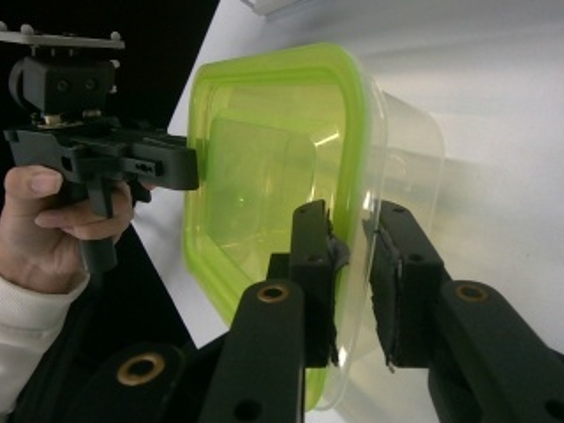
Of the pair the surface at <427, 83> and the surface at <60, 367>, the one farther out is the surface at <60, 367>.
Of the pair the surface at <512, 60> and the surface at <74, 200>, the one farther out is the surface at <74, 200>.
Of the pair the surface at <418, 312> and the surface at <512, 78>, the one farther out is the surface at <512, 78>.
Taking depth into account, the surface at <512, 60> and the surface at <418, 312> are 11.8 centimeters apart.
The surface at <74, 200> lies at a distance from the surface at <512, 78> of about 27.8 centimeters.
The estimated distance from the surface at <531, 265> to the surface at <427, 83> is 9.5 centimeters.
From where the picture was taken, the surface at <531, 265> is about 11.3 centimeters away.
